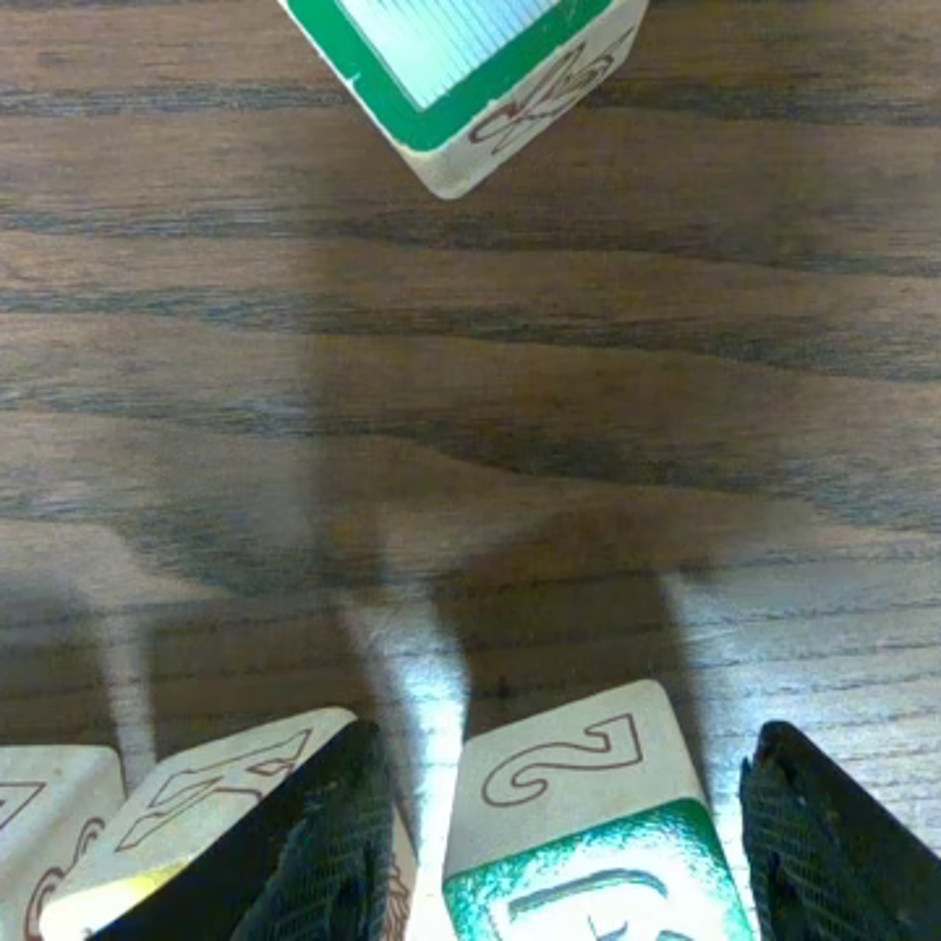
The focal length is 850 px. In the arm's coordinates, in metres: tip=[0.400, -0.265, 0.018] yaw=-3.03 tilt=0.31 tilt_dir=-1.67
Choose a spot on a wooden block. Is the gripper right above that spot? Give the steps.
Wooden block: pixel (586, 850)
Spot straight below the gripper: (551, 764)
Offset right in the image ~ 0.004 m
Offset up in the image ~ -0.004 m
Image right, in the arm's axes = (cos(yaw), sin(yaw)) = (cos(-3.03), sin(-3.03)) = (-0.994, -0.111)
Image up, in the arm's axes = (-sin(yaw), cos(yaw)) = (0.111, -0.994)
Move = offset right * image right + offset up * image up = 0.004 * (-0.994, -0.111) + (-0.004) * (0.111, -0.994) = (-0.004, 0.004) m
Target = tip + move = (0.400, -0.265) + (-0.004, 0.004) = (0.396, -0.261) m
Distance to move = sqrt((-0.004)**2 + 0.004**2) = 0.006 m
Lined up (within 0.02 m)? 0.006 < 0.02, so yes
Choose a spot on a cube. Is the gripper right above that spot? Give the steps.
Cube: pixel (463, 69)
Spot straight below the gripper: (551, 764)
Offset right in the image ~ -0.008 m
Offset up in the image ~ 0.071 m
Image right, in the arm's axes = (cos(yaw), sin(yaw)) = (cos(-3.03), sin(-3.03)) = (-0.994, -0.111)
Image up, in the arm's axes = (-sin(yaw), cos(yaw)) = (0.111, -0.994)
Move = offset right * image right + offset up * image up = -0.008 * (-0.994, -0.111) + 0.071 * (0.111, -0.994) = (0.016, -0.070) m
Target = tip + move = (0.400, -0.265) + (0.016, -0.070) = (0.416, -0.335) m
Distance to move = sqrt(0.016**2 + (-0.070)**2) = 0.072 m
Lined up (within 0.02 m)? 0.072 >= 0.02, so no
